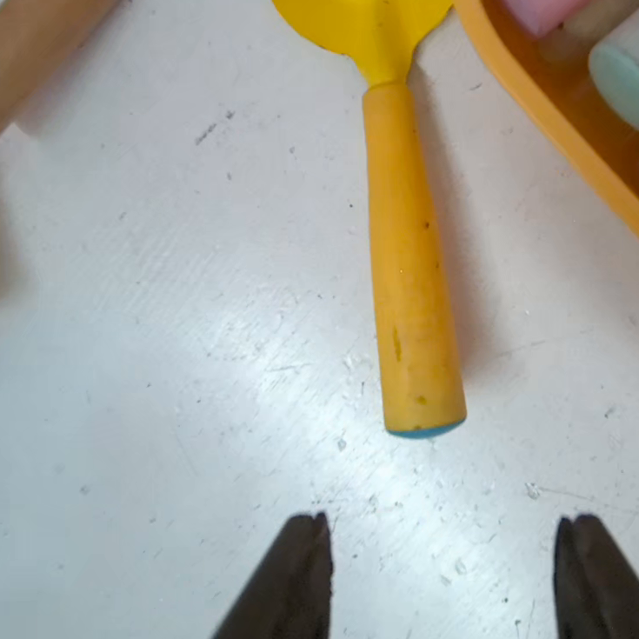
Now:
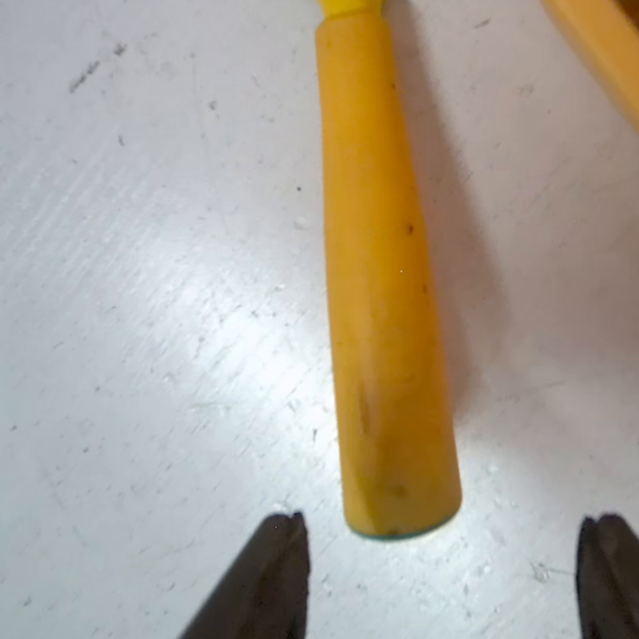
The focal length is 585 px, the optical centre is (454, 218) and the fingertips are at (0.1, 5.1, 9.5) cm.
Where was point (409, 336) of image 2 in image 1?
[427, 295]
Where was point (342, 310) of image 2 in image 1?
[381, 278]
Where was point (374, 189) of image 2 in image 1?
[401, 198]
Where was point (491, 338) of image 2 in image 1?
[490, 309]
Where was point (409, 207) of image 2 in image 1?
[425, 211]
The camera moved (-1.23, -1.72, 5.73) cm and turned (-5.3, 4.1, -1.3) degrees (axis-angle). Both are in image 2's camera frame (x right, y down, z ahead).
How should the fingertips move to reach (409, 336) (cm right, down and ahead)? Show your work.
Same point in image 1: (427, 295)
Lens distortion: small
With the camera's turn undone = (427, 295) rotated by (5.3, -4.1, 1.3) degrees = (384, 240)
Parallax in y = 240 - 336 = -96 px
Pixels from centre = 240 - 218 = 22 px
Depth = (focal length * move down - pixels from centre * move ahead) / parallax = (585 * (-1.72) - 22 * 5.73) / (-96) = (-1006.2 - 126.06) / (-96) = -1132.26 / (-96) = 11.8 cm
Right of the camera ~ -0.9 cm
Down from the camera ~ 2.2 cm
Offset = (right, down, depth) - fingertips = (-0.9, 2.2, 11.8) - (0.1, 5.1, 9.5) = (-1.0, -2.9, 2.3) cm
Would the fingertips close on that exact spot? no
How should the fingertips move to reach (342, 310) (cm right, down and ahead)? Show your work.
Same point in image 1: (381, 278)
Lens distortion: small
With the camera's turn undone = (381, 278) rotated by (5.3, -4.1, 1.3) degrees = (338, 222)
Parallax in y = 222 - 310 = -88 px
Pixels from centre = 222 - 218 = 4 px
Depth = (focal length * move down - pixels from centre * move ahead) / parallax = (585 * (-1.72) - 4 * 5.73) / (-88) = (-1006.2 - 22.92) / (-88) = -1029.12 / (-88) = 11.7 cm
Right of the camera = (x - centre x) * depth / focal length = (342 - 454) * 11.7 / 585 = -2.2 cm
Down from the camera = (y - centre y) * depth / focal length = (310 - 218) * 11.7 / 585 = 1.8 cm
Offset = (right, down, depth) - fingertips = (-2.2, 1.8, 11.7) - (0.1, 5.1, 9.5) = (-2.3, -3.3, 2.2) cm
Would the fingertips close on that exact spot? no
